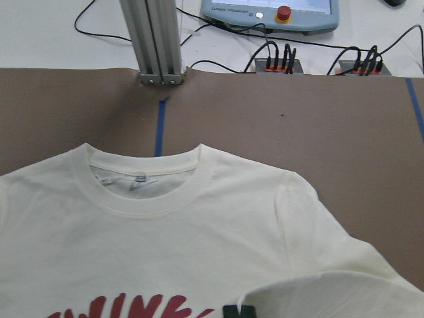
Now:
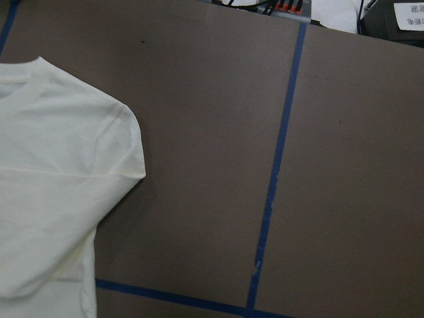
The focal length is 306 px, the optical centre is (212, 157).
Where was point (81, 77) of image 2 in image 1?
[242, 155]
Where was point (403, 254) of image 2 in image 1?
out of view
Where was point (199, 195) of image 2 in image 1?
[390, 243]
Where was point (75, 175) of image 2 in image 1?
[268, 247]
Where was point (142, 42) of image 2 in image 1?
[283, 116]
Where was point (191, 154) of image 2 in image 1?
[365, 204]
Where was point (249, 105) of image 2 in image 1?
[396, 151]
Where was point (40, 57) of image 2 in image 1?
[201, 144]
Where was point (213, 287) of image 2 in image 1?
out of view
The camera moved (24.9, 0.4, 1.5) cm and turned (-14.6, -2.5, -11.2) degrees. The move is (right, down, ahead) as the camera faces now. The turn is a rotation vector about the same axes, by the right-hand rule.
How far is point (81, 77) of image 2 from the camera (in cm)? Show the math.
Same point in image 1: (242, 155)
Lens distortion: small
With the camera's turn undone = (242, 155) rotated by (14.6, 2.5, 11.2) degrees = (264, 83)
Disparity in x = 264 - 81 = 183 px
Pixels from centre = 264 - 212 = 52 px
Depth = (focal length · move right - pixels from centre · move ahead) / disparity = (306 · 24.9 - 52 · 1.5) / 183 = (7619.4 - 78) / 183 = 7541.4 / 183 = 41.2 cm
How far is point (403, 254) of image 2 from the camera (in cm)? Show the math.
Same point in image 1: out of view, so can't triangulate
Depth by eye ≈ 39.5 cm
